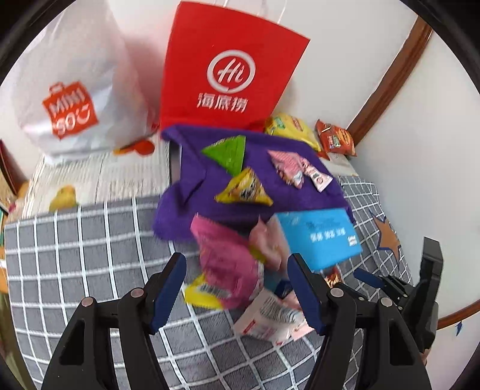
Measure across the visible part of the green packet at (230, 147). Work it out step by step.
True size ≈ 6.2 cm
Edges: (218, 164), (241, 135)
Size in the image = √((241 - 218)² + (164 - 135)²) = 37 px
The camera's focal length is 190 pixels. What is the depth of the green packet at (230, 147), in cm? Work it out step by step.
Depth = focal length · true size / size in the image = 190 · 6.2 / 37 = 31.8 cm
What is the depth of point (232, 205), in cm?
28.1
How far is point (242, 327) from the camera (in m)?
0.184
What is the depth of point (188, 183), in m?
0.260
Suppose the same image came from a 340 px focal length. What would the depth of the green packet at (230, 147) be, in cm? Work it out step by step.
Depth = focal length · true size / size in the image = 340 · 6.2 / 37 = 57.0 cm
